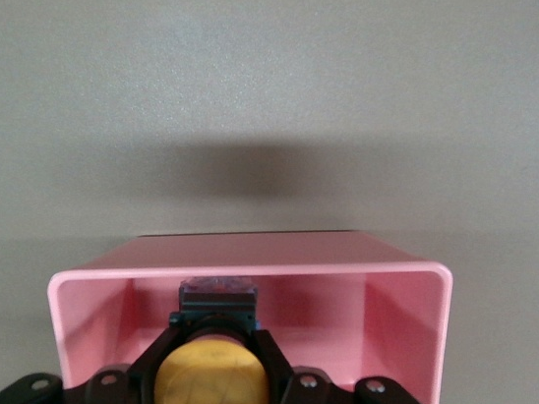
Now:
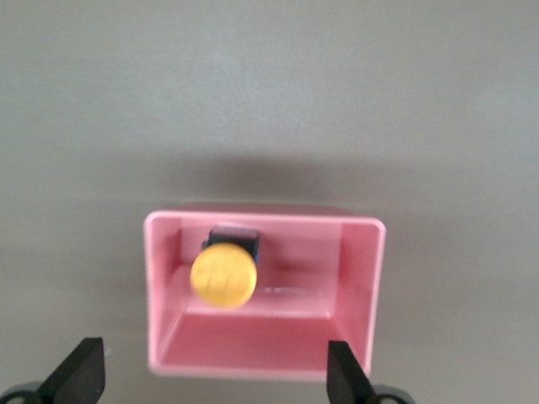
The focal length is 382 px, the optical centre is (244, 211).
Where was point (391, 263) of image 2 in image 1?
hidden
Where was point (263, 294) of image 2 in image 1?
hidden
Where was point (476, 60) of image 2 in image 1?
out of view
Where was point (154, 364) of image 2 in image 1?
out of view
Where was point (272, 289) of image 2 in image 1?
hidden
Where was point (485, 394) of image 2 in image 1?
out of view
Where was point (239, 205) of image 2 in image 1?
[215, 239]
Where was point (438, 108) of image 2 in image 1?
[500, 76]
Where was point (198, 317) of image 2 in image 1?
hidden
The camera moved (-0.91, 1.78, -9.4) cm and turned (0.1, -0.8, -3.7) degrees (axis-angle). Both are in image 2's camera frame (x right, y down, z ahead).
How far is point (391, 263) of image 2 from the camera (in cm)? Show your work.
Match in image 1: hidden, so can't triangulate
Depth by eye ≈ 30.6 cm
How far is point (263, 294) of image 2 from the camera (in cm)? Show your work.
Match in image 1: hidden, so can't triangulate
Depth by eye ≈ 31.1 cm
